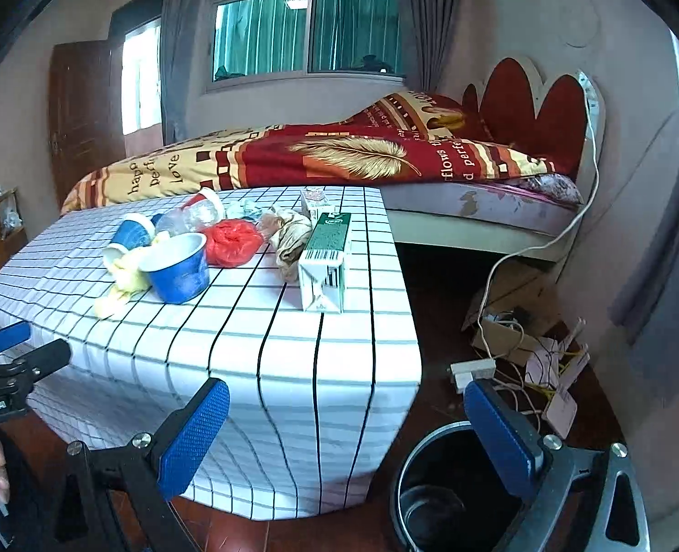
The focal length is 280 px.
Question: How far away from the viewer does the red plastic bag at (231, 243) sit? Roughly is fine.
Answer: 32 cm

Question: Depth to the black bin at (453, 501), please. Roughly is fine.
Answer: 40 cm

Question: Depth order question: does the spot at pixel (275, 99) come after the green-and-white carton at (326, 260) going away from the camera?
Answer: yes

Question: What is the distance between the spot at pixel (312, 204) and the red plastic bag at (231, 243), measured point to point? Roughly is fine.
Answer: 12 cm

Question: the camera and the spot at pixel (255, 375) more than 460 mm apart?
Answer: no

